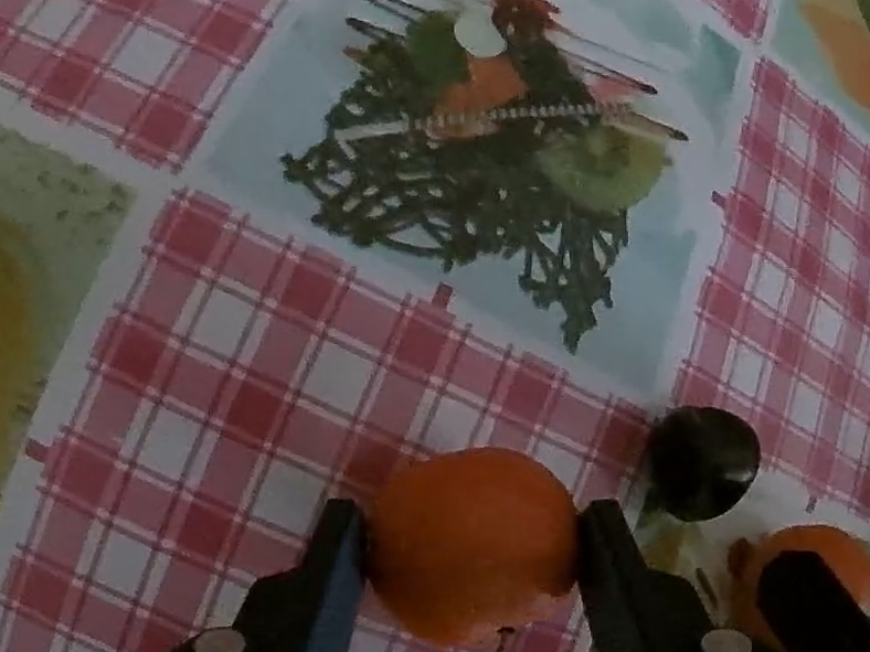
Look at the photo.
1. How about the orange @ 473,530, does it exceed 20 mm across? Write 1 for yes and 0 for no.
1
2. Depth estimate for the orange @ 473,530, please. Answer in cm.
about 10.5 cm
